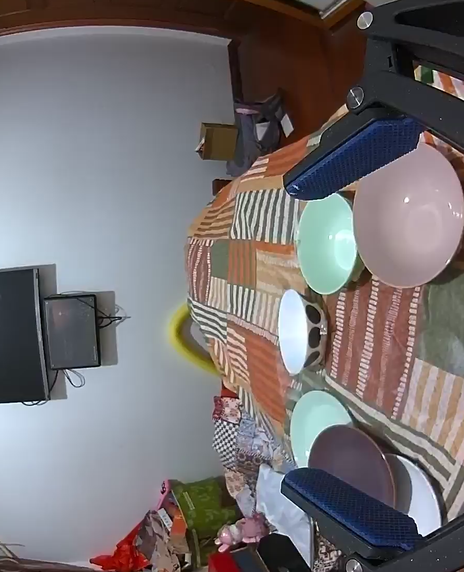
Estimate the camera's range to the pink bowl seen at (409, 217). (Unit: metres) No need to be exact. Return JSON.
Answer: {"value_m": 0.34}
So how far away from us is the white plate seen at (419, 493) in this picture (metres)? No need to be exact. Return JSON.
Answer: {"value_m": 0.29}
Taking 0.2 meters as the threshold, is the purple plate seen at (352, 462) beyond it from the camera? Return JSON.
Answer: {"value": true}
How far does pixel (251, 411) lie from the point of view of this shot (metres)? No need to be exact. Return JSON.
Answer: {"value_m": 0.86}
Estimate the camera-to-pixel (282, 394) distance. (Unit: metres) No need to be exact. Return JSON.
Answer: {"value_m": 0.64}
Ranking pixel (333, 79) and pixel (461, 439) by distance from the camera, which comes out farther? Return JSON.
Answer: {"value": "pixel (333, 79)"}
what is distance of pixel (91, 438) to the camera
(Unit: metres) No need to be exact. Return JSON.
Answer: {"value_m": 1.61}
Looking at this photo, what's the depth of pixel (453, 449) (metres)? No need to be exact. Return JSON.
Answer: {"value_m": 0.25}
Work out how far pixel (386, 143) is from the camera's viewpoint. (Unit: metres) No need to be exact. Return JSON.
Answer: {"value_m": 0.08}
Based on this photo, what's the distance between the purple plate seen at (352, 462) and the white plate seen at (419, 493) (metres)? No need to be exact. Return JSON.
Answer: {"value_m": 0.12}
